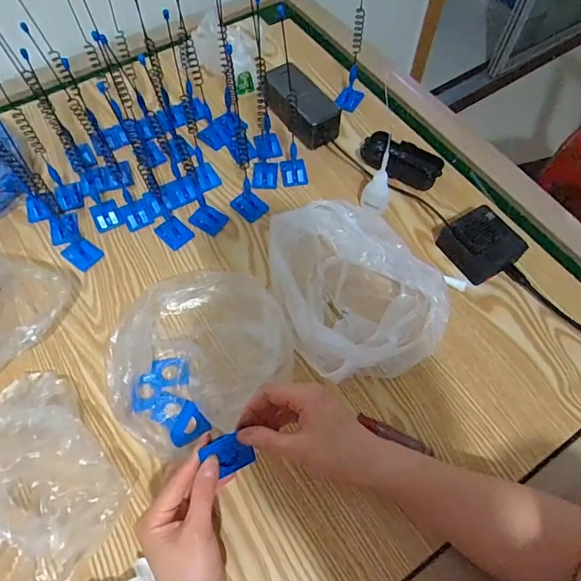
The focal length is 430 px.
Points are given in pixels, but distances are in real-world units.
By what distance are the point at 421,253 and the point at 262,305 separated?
0.22 m

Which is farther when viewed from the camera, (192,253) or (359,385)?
(192,253)

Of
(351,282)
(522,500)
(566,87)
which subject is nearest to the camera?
(522,500)

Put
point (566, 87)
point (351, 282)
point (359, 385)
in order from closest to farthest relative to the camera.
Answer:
point (359, 385), point (351, 282), point (566, 87)

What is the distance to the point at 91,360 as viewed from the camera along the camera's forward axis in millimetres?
476

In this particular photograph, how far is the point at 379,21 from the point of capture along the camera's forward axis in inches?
49.88

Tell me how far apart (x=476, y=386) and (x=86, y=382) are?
42.2 cm

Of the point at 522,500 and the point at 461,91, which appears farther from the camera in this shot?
the point at 461,91

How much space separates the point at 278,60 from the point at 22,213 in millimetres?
471

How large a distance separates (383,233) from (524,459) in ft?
0.92

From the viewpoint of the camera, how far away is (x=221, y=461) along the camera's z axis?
36.0cm

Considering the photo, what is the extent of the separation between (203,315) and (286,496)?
8.45 inches

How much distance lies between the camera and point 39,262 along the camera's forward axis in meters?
0.53

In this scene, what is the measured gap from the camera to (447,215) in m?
0.57

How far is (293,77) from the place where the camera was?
24.17 inches

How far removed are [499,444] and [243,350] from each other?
283 mm

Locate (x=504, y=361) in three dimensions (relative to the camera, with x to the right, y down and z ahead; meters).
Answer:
(0.237, 0.079, 0.475)

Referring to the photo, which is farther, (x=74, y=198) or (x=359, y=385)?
(x=74, y=198)

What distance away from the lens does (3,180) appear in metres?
0.55

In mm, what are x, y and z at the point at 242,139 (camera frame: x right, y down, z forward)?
(-70, -220, 625)

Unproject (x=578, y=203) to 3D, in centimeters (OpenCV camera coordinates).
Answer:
(56.6, -17.0, 84.3)

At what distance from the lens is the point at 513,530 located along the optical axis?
1.124 feet

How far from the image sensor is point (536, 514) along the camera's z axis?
0.35 m
